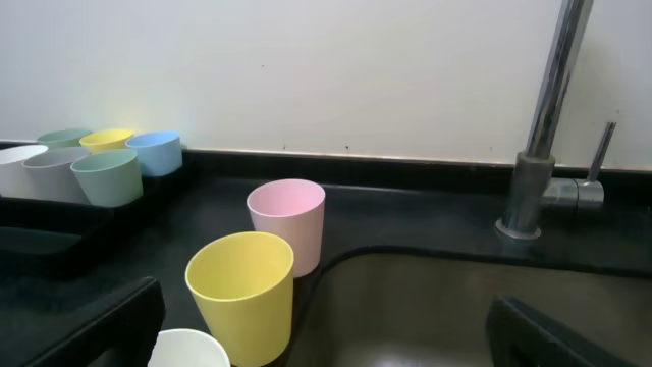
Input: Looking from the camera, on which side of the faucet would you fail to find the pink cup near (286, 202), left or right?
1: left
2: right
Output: 2
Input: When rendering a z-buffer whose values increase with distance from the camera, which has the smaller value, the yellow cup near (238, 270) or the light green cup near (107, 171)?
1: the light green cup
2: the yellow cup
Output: 2
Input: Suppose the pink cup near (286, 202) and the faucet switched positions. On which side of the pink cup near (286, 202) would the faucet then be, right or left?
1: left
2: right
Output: 1
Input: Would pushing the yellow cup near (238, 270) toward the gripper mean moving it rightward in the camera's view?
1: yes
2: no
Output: 1
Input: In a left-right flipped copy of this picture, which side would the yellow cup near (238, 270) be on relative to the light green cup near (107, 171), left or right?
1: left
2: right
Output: 1
